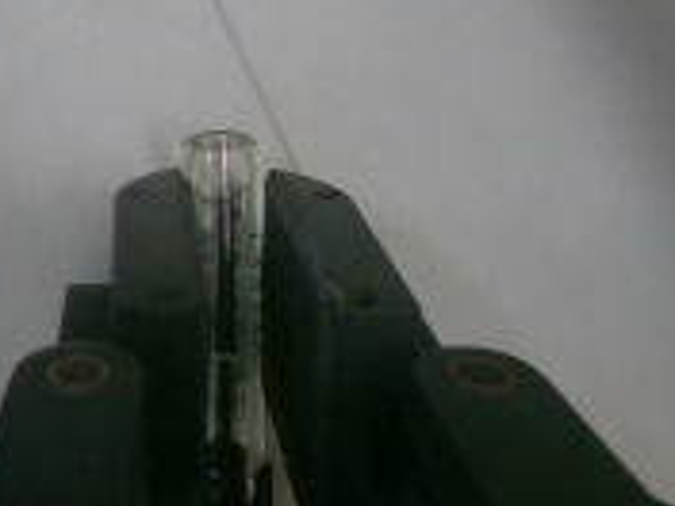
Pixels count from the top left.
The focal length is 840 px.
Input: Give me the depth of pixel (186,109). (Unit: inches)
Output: about 4.7 inches
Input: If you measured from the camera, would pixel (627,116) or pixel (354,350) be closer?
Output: pixel (354,350)
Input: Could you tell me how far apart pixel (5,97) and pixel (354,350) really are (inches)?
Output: about 2.7 inches
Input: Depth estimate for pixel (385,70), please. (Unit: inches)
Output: about 5.0 inches
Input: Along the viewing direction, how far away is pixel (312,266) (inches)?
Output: about 3.2 inches
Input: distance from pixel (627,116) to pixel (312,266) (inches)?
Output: about 2.9 inches
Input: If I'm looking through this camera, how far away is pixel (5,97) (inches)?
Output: about 4.5 inches
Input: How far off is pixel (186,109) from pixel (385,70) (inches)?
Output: about 1.2 inches
